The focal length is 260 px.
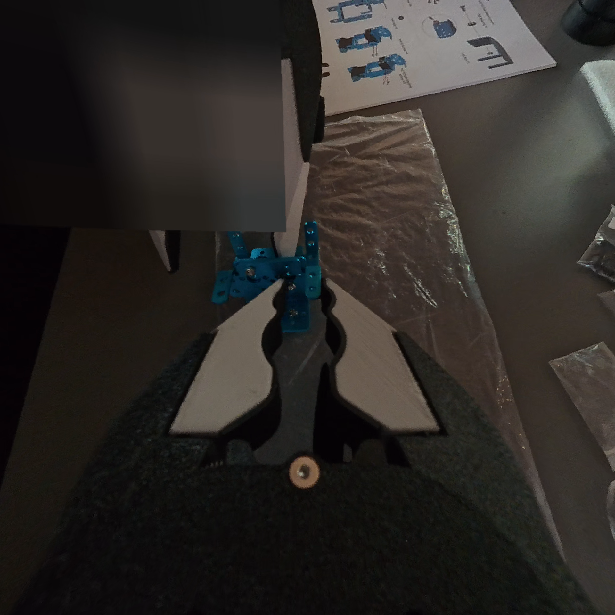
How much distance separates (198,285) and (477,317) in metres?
0.19

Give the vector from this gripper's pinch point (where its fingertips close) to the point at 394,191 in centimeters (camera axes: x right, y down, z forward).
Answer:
(6.7, -7.3, 4.5)

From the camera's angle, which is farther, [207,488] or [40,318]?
[40,318]

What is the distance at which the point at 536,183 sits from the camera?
0.639ft

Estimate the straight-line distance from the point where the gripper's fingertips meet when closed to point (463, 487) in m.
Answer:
0.12

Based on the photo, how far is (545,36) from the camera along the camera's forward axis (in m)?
0.24

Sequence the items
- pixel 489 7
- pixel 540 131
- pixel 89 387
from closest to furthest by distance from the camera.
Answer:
pixel 89 387, pixel 540 131, pixel 489 7

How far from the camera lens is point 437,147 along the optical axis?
20.8 centimetres

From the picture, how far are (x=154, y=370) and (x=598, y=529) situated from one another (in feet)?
0.85

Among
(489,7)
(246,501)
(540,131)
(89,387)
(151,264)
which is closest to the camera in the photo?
(246,501)

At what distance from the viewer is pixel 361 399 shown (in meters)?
0.07

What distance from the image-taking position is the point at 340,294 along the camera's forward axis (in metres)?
0.12

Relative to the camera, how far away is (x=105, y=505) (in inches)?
1.98

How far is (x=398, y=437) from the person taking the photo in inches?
2.44

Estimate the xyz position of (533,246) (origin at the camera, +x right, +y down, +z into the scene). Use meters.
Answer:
(0.157, -0.042, 0.180)

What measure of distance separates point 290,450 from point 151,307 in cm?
13.0

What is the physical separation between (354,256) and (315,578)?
16.6cm

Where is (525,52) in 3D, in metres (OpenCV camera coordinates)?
(0.199, -0.232, 0.235)

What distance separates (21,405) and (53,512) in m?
0.07

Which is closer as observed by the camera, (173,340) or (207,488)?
(207,488)

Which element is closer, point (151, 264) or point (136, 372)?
point (136, 372)

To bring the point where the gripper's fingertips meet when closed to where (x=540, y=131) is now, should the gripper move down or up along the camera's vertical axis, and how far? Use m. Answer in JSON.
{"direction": "up", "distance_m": 0.127}

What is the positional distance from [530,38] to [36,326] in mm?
474

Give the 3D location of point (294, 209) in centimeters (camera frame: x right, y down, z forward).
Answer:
(-0.7, -5.3, 14.0)

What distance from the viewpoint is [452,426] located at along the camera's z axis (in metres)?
0.06

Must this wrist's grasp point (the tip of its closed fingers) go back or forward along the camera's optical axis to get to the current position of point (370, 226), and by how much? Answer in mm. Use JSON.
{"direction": "forward", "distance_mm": 37}

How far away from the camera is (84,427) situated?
15.5cm
